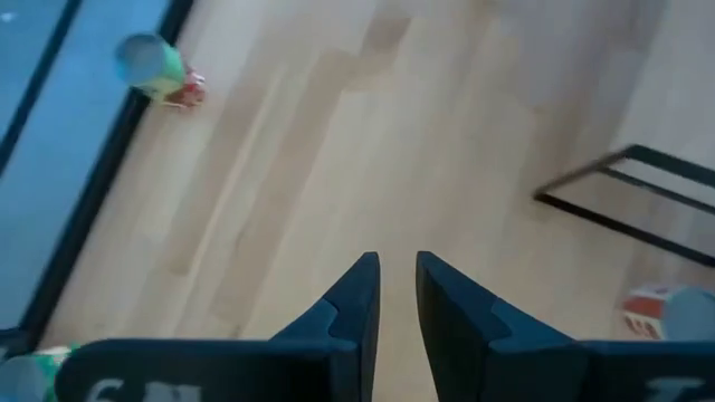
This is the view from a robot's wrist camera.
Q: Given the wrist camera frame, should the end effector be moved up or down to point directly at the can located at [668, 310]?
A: Seen from the hand camera, aiming at the can located at [668, 310] calls for a shift down.
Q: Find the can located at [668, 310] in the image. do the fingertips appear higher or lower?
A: In the image, the fingertips appear higher than the can located at [668, 310].
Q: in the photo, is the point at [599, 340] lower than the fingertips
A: Yes.
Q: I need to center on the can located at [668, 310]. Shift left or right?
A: Compared with the jaws, the can located at [668, 310] is off to the right.
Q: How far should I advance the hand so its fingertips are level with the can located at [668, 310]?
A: Counting only the direction the gripper points, the can located at [668, 310] is ahead of the jaw tips by 0.184 m.
